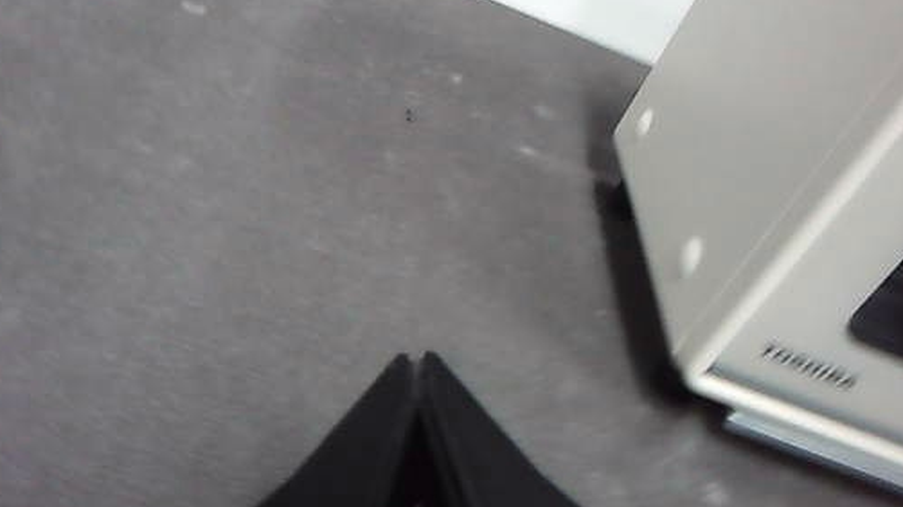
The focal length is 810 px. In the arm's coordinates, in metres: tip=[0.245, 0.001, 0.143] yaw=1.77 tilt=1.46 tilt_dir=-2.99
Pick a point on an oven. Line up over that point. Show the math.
Oven: pixel (810, 159)
Spot straight below the gripper: below the picture
Error right in the picture: about 0.145 m
Error up in the picture: about 0.166 m
Picture right, in the arm's axes = (cos(yaw), sin(yaw)) = (cos(1.77), sin(1.77)) = (-0.198, 0.980)
Picture up, in the arm's axes = (-sin(yaw), cos(yaw)) = (-0.980, -0.198)
Move = error right * picture right + error up * picture up = 0.145 * (-0.198, 0.980) + 0.166 * (-0.980, -0.198) = (-0.191, 0.109) m
Goal = tip + move = (0.245, 0.001) + (-0.191, 0.109) = (0.054, 0.110) m
Length of the move = sqrt((-0.191)^2 + 0.109^2) = 0.220 m
Lined up to begin with (within 0.02 m)? 0.220 >= 0.02, so no
